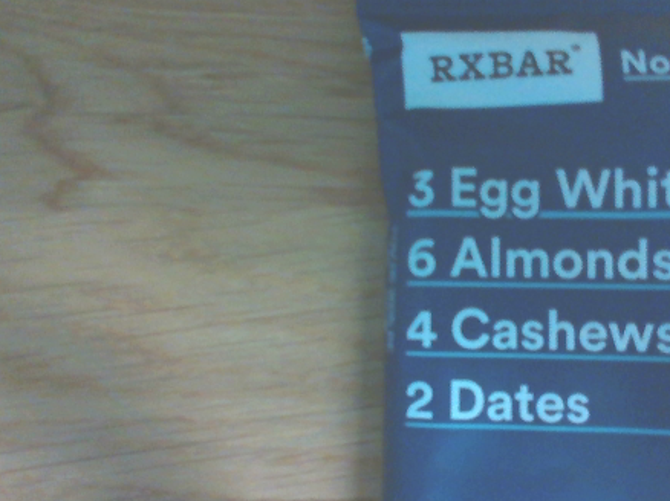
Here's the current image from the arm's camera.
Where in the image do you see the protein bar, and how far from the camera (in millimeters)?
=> [557, 304], 160 mm
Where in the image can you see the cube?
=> The camera can't see the cube from here.
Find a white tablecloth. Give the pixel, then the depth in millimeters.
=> I don't see the white tablecloth anywhere in the frame.
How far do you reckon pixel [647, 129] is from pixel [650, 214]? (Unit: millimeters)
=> Straight line: 16 mm.
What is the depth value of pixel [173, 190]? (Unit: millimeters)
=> It's about 177 mm away.
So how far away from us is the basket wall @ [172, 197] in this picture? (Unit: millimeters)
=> I don't see the basket wall anywhere in the frame.
